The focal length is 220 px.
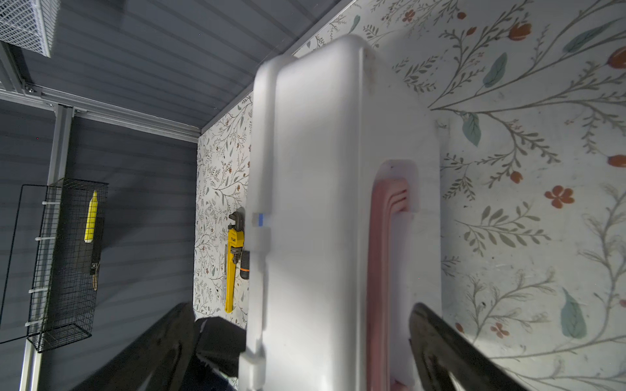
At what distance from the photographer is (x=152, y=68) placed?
21.92 inches

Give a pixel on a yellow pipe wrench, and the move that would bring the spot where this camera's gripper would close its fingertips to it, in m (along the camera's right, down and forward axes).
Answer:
(231, 267), offset (-0.178, 0.135, 0.472)

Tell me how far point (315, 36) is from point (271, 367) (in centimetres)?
47.7

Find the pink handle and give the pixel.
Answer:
[382, 253]

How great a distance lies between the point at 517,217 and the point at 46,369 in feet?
3.394

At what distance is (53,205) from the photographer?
23.62 inches

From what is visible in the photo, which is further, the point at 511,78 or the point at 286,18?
the point at 286,18

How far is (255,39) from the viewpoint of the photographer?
19.06 inches

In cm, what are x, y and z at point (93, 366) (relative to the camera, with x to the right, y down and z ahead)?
(-60.7, 48.2, 63.7)

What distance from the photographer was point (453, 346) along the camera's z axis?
0.068 metres

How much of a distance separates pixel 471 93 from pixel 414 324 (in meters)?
0.248

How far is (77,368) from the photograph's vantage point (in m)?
0.615

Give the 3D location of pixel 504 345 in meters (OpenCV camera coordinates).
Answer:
(0.188, 0.134, 0.203)

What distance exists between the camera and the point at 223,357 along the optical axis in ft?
0.405

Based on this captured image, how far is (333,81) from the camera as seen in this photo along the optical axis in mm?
99

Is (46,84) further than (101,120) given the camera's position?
No

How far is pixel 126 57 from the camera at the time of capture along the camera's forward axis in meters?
0.517

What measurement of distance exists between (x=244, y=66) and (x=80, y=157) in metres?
0.576

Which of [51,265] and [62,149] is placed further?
[62,149]
